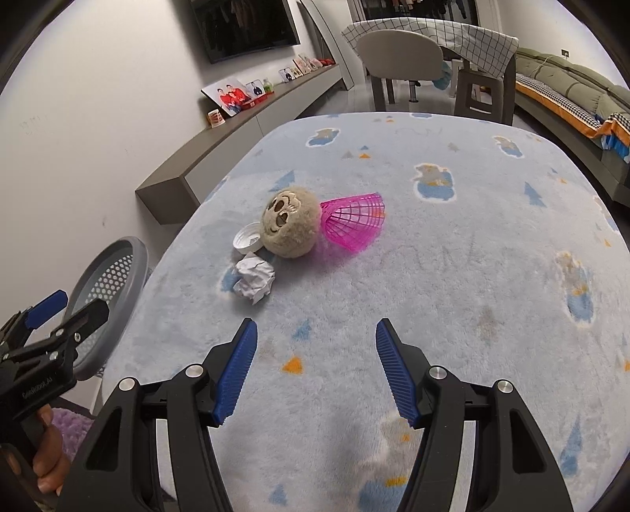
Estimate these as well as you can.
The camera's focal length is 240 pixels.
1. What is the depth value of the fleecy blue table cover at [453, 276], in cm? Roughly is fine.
~18 cm
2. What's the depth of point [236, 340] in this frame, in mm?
~97 mm
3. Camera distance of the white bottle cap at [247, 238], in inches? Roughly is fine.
~10 in
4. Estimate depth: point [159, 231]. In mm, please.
~885 mm
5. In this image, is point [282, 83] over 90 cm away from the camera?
yep
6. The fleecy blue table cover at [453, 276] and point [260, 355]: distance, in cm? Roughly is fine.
~17 cm
